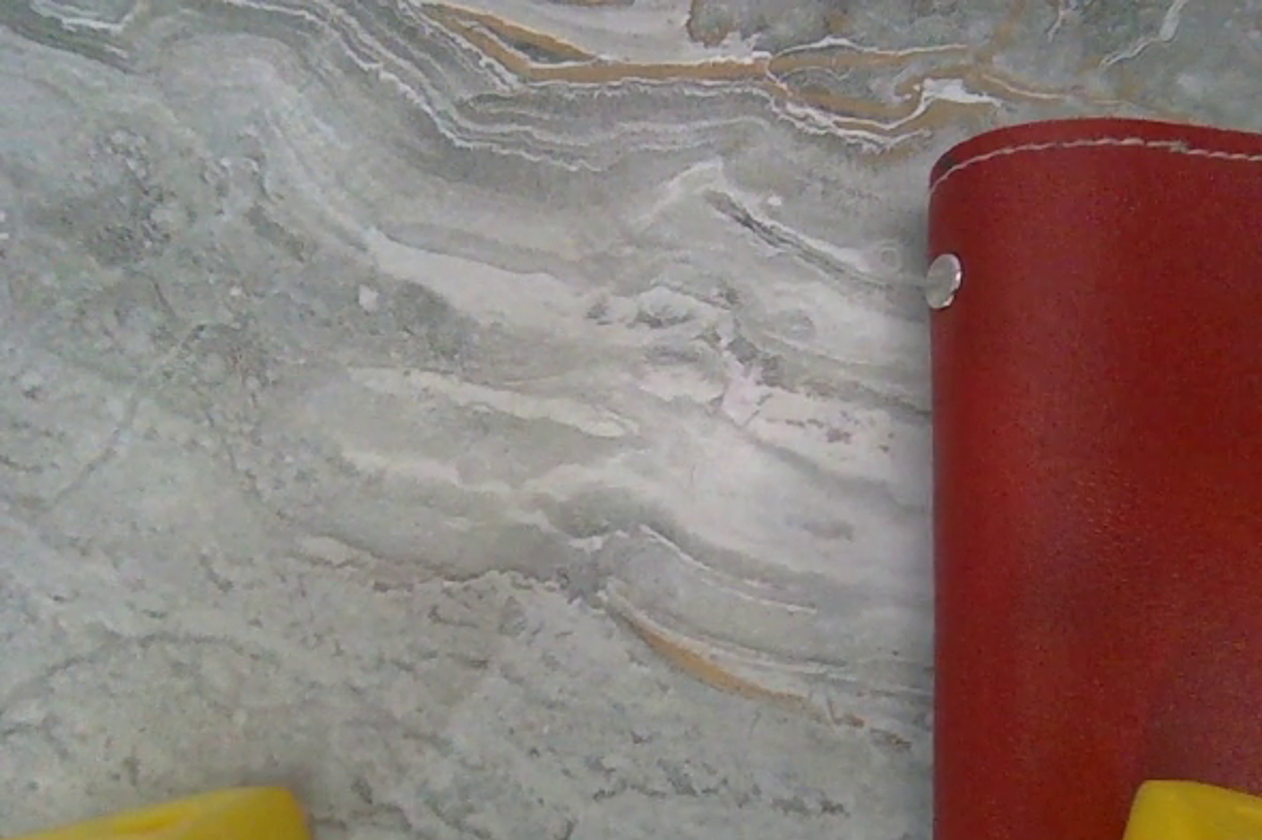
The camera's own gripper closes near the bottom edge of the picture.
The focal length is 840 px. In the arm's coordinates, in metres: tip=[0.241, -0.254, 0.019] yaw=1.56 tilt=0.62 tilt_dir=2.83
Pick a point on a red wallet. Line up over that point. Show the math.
Red wallet: pixel (1151, 287)
Spot straight below the gripper: (693, 815)
Error right in the picture ≈ 0.050 m
Error up in the picture ≈ 0.061 m
Picture right, in the arm's axes = (cos(yaw), sin(yaw)) = (cos(1.56), sin(1.56)) = (0.011, 1.000)
Picture up, in the arm's axes = (-sin(yaw), cos(yaw)) = (-1.000, 0.011)
Move = error right × picture right + error up × picture up = 0.050 × (0.011, 1.000) + 0.061 × (-1.000, 0.011) = (-0.060, 0.051) m
Goal = tip + move = (0.241, -0.254) + (-0.060, 0.051) = (0.181, -0.203) m
Length of the move = √((-0.060)² + 0.051²) = 0.079 m
Already lined up (within 0.02 m)? 0.079 ≥ 0.02, so no
